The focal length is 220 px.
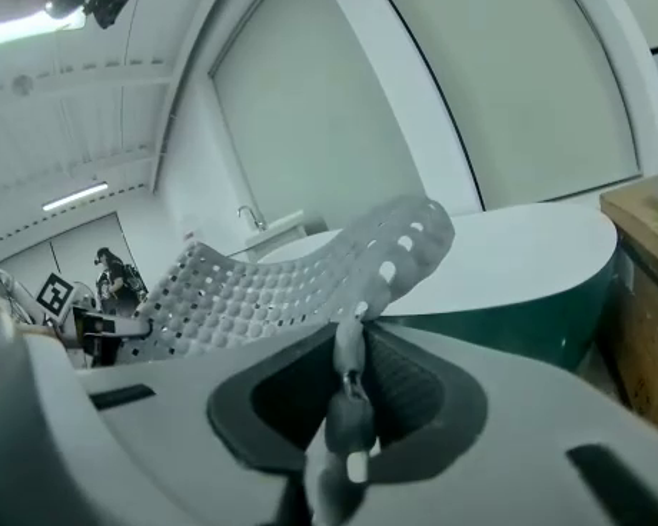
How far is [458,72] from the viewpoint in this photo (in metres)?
0.616

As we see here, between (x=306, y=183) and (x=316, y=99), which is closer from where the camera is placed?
(x=316, y=99)

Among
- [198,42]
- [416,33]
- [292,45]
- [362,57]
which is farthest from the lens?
[198,42]

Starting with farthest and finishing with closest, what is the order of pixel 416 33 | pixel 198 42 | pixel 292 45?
pixel 198 42, pixel 292 45, pixel 416 33

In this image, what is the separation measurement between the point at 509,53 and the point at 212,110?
7.697 ft

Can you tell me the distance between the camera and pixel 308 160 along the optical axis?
4.522 ft

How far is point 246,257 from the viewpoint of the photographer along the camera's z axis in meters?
1.167

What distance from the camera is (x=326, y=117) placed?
3.701ft

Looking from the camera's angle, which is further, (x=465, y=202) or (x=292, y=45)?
(x=292, y=45)

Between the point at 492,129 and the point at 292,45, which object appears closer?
the point at 492,129

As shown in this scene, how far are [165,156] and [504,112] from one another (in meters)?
4.366

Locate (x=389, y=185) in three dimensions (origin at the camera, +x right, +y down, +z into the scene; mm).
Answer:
(338, -429, 1113)

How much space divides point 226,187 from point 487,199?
2097mm

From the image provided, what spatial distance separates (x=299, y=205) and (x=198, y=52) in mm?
1890

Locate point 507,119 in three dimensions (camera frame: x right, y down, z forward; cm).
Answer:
(76.2, -58.5, 60.9)

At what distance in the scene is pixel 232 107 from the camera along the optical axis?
160.5 centimetres

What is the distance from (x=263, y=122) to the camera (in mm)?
1457

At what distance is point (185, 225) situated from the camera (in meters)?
2.439

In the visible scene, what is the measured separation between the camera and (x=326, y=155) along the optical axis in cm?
126.5

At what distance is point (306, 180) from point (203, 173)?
146.7 centimetres

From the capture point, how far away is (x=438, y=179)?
816 mm

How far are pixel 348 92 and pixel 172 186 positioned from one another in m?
3.625

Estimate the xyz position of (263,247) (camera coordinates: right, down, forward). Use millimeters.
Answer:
(-378, -81, 1241)
